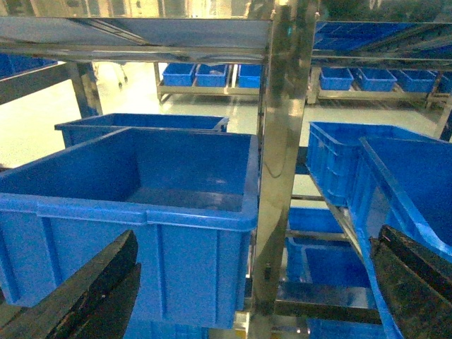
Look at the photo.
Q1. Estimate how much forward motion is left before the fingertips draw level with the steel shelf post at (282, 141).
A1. 8.1 inches

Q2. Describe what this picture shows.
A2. Blue bins sit on and around a metal rack with upright posts, and dark gripper fingers poke in at the bottom corners.

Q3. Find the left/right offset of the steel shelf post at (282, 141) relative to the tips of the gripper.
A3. right: 1.8 inches

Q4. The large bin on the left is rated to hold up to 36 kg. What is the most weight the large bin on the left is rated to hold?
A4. It is rated to hold up to 36 kg.

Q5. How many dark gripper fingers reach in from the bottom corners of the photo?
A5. There are two gripper fingers.

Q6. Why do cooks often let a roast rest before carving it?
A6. Resting helps the meat hold on to its juices when it is cut.

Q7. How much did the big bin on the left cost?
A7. Can't tell from the photo.

